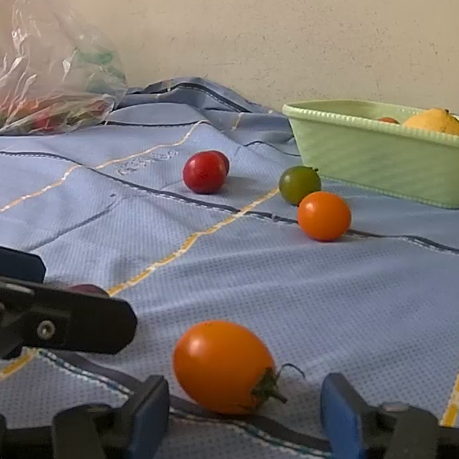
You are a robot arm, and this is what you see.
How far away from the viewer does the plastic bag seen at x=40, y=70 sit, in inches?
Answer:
Approximately 20.7 inches.
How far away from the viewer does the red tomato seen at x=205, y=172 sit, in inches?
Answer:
Approximately 12.9 inches.
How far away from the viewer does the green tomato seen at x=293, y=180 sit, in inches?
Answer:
Approximately 12.2 inches.
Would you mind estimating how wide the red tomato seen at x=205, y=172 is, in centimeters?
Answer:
It measures about 3.0 centimeters.
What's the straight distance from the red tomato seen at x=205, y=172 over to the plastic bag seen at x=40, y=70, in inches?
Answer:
Around 13.6 inches, point to point.
